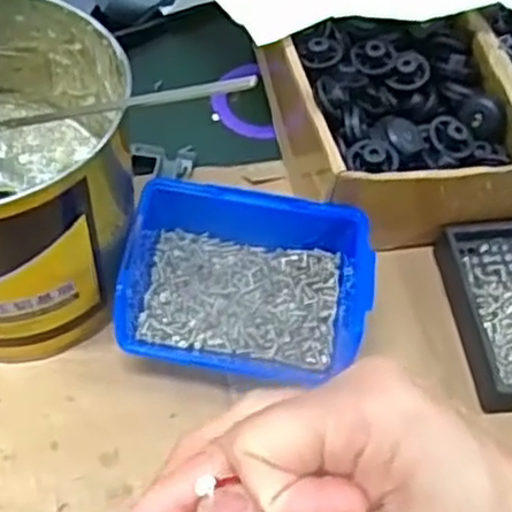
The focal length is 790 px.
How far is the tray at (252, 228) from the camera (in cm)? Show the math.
Opposite edges: (121, 262), (374, 305)
True size ≈ 12.2 cm
Size in pixels = sqrt((374 - 121)^2 + (305 - 262)^2) = 257 px
Distance from the camera = focal length * true size / size in pixels = 790 * 12.2 / 257 = 37.5 cm
